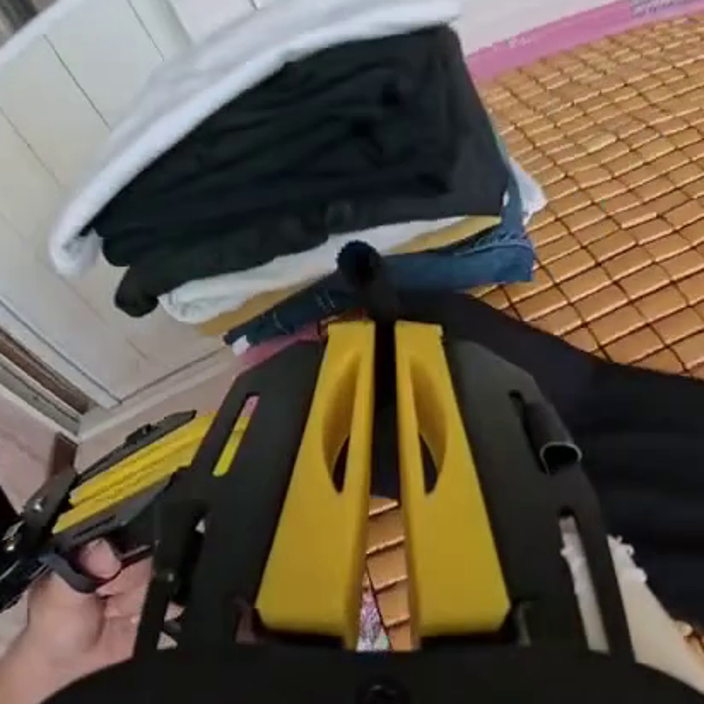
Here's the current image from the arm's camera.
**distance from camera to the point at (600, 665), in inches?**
about 1.8 inches

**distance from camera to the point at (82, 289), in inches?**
about 41.2 inches

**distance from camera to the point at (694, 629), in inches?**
about 6.6 inches

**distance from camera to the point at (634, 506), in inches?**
about 8.2 inches

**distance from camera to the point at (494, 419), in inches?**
about 3.4 inches

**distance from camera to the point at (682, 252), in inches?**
about 11.3 inches

